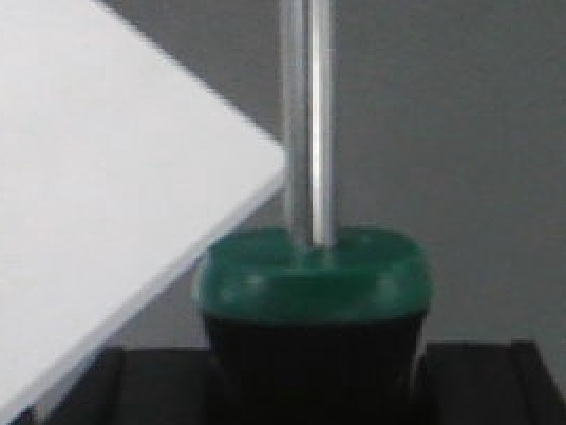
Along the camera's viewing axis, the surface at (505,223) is 1.55 m out.
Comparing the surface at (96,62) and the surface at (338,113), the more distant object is the surface at (338,113).
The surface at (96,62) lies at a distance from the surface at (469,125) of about 1.14 m.
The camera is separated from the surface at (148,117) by 0.58 m.
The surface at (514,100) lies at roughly 1.70 m from the camera.
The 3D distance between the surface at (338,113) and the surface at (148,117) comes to 1.06 m.
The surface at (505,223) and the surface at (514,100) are 0.26 m apart.
